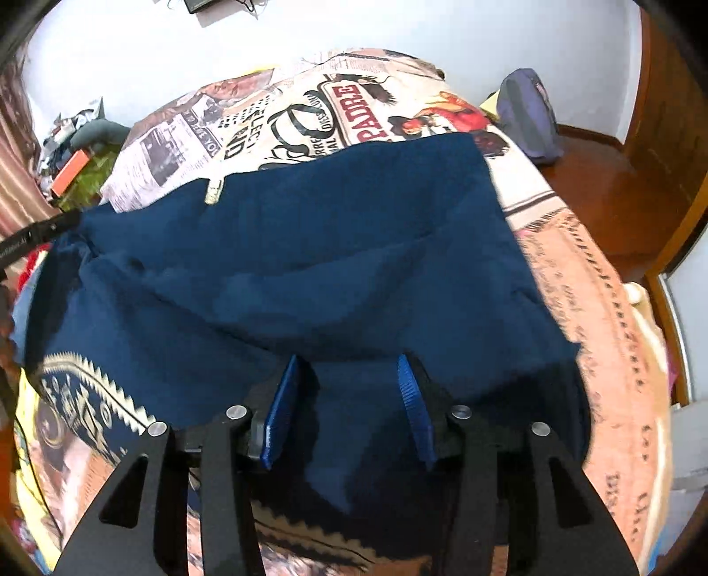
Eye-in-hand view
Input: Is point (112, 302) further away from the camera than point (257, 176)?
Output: no
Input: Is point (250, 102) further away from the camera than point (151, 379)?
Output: yes
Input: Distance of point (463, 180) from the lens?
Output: The camera is 12.5 cm from point (463, 180).
